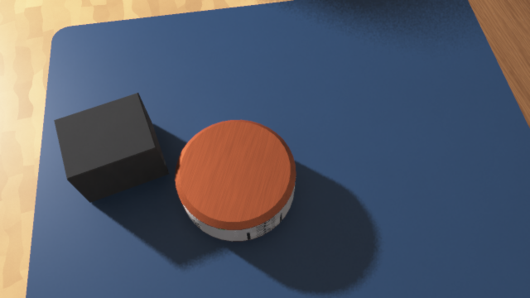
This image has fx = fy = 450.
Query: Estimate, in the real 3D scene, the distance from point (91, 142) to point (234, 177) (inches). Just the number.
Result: 4
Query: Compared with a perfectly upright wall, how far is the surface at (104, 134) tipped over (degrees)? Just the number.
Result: 90
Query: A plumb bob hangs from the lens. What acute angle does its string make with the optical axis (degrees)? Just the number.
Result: 28
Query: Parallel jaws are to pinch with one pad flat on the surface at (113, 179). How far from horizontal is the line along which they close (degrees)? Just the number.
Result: 0
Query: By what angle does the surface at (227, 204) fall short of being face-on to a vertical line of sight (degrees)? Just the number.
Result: 0
